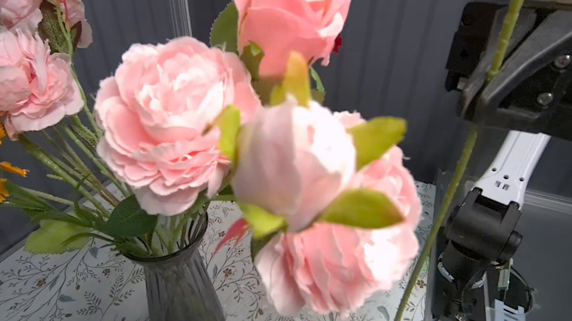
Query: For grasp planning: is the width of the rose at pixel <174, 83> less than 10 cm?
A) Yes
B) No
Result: A
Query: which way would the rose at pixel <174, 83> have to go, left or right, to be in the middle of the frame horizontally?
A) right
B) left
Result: A
